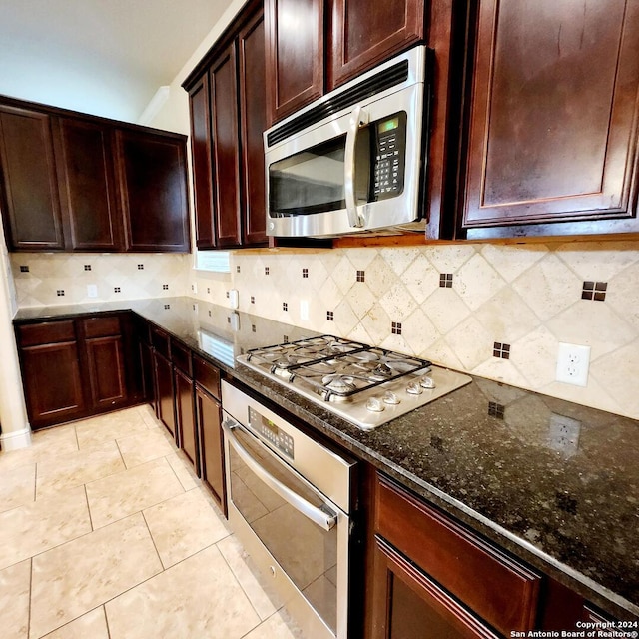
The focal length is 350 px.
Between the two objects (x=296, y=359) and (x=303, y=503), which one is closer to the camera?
(x=303, y=503)

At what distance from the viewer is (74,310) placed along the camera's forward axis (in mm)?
2912

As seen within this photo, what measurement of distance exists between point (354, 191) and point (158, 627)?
1.73m

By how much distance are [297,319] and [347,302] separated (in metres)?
0.47

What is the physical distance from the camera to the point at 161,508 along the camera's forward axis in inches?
76.0

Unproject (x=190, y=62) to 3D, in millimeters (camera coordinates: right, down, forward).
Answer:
(-1100, -2187, 2947)

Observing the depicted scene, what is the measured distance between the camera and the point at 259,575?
154cm

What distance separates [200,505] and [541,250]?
205 cm

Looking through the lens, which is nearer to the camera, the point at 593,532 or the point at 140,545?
the point at 593,532

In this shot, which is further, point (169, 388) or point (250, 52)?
point (169, 388)

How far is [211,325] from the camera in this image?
2.21 metres

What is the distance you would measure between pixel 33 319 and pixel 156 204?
1380 mm

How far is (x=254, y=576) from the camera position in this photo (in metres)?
1.53

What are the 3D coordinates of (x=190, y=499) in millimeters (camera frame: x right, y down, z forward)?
(-745, 1038, 1996)

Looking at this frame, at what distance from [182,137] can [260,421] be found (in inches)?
121

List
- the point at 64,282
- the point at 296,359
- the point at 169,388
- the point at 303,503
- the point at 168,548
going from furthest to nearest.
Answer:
the point at 64,282 → the point at 169,388 → the point at 168,548 → the point at 296,359 → the point at 303,503

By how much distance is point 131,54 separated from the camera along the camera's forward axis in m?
2.83

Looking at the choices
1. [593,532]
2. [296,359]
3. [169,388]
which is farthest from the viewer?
[169,388]

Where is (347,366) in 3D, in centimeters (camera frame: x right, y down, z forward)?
(11, 18, 133)

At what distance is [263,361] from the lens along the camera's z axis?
1.41 metres

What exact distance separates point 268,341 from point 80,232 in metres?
2.18

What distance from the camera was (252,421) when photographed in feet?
4.32

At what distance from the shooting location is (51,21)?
241 centimetres
